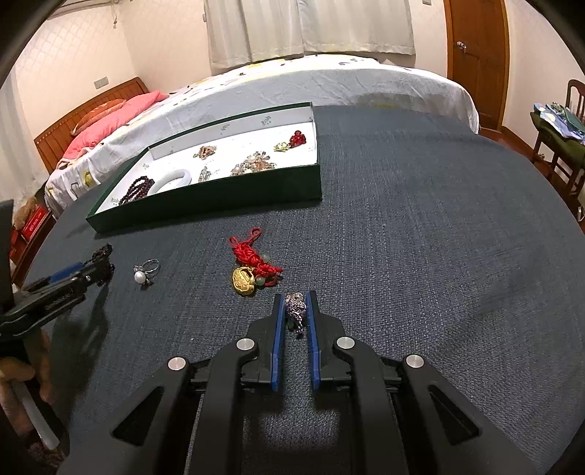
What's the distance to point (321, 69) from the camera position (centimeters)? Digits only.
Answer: 39.7
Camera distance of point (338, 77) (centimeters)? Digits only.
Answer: 40.0
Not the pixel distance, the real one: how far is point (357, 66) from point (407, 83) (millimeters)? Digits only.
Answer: 127
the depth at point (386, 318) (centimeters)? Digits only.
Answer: 11.8
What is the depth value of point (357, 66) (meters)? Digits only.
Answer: 0.402
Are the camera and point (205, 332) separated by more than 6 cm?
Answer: Yes
